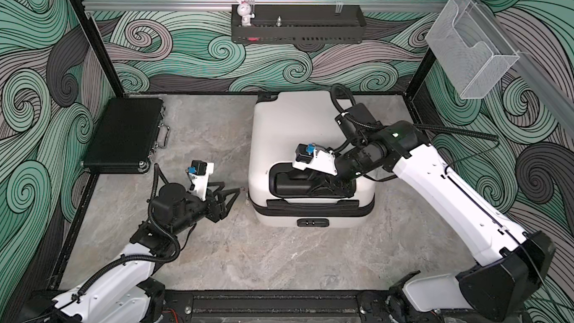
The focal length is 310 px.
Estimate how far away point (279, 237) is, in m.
0.871
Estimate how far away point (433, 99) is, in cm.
113.6
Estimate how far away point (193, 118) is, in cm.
116.4
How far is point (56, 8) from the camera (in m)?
0.884
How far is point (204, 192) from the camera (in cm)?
72.2
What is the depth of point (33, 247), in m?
0.785
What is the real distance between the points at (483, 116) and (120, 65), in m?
1.230
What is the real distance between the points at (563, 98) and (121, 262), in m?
0.953
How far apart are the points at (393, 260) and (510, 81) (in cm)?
56.6
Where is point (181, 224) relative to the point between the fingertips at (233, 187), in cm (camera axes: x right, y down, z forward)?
-10.8, 5.3, -12.5
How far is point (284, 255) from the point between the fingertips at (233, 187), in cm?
23.8
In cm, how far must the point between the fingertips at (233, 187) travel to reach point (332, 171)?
29.0
